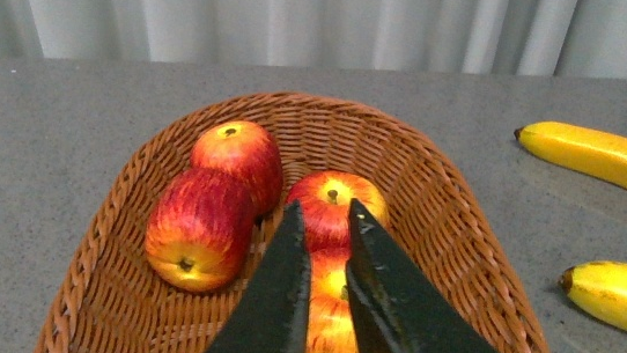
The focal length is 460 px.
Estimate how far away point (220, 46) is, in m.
0.658
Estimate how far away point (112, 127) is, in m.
0.492
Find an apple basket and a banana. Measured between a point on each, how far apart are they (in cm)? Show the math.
Apple basket: at (119, 323), depth ≈ 25.7 cm
Banana: at (605, 155), depth ≈ 41.0 cm
Difference in the image plane ≈ 39.2 cm
Depth difference = 41.0 − 25.7 = 15.3 cm
Distance = √(difference in the image plane² + depth difference²) = √(39.2² + 15.3²) = 42.1 cm
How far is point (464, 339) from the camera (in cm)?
6.2
